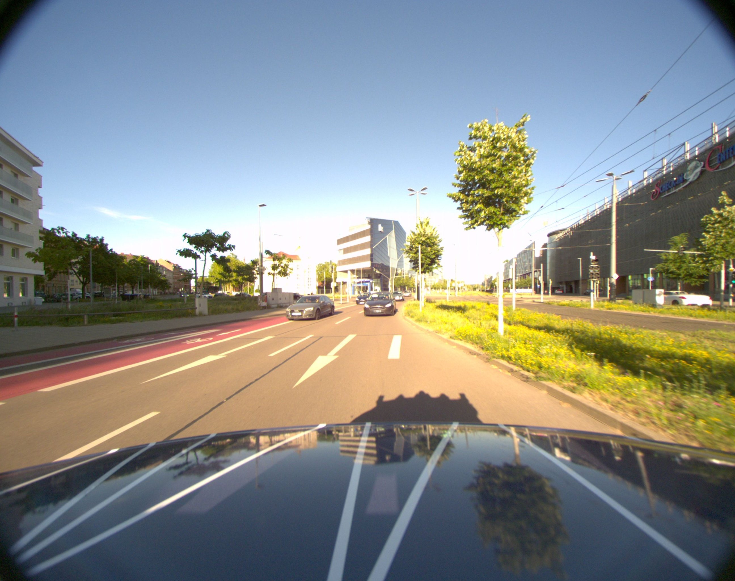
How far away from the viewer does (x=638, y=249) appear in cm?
5302

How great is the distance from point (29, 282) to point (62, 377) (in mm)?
43196

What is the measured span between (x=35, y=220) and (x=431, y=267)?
45832 mm

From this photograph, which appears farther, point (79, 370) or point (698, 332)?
point (698, 332)

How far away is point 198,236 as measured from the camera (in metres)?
17.2

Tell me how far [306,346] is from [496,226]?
649 cm

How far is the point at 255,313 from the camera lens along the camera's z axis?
19053 millimetres

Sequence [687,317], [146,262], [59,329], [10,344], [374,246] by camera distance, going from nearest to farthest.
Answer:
[10,344] → [59,329] → [687,317] → [374,246] → [146,262]

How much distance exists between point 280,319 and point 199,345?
785cm

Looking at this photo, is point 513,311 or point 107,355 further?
point 513,311

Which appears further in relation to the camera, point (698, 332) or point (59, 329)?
point (59, 329)

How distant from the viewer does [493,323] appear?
38.5 feet

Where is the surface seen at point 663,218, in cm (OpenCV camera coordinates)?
(5254, -1331, 4609)

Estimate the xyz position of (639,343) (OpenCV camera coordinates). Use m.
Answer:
(7.79, 1.44, 7.42)

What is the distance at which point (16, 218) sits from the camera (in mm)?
27694

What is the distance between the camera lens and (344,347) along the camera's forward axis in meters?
7.76

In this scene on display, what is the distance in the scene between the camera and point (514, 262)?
622 inches

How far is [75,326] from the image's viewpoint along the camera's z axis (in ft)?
39.3

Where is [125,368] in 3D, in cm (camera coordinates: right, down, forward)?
(-583, 179, 619)

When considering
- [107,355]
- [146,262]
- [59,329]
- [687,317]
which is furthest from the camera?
[146,262]

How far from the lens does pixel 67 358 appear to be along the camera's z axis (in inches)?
291

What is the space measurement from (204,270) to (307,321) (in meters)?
9.88

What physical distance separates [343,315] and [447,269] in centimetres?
1885
